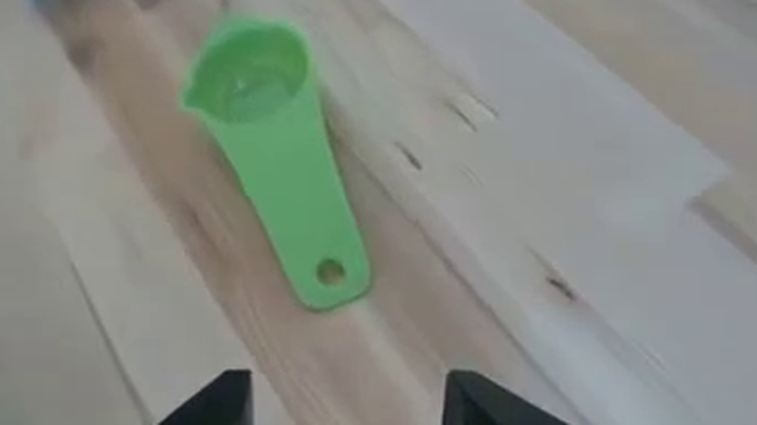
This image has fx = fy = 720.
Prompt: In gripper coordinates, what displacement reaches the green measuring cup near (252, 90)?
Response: Left: 23 mm / up: 24 mm / forward: 219 mm.

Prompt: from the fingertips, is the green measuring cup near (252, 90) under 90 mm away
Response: No.

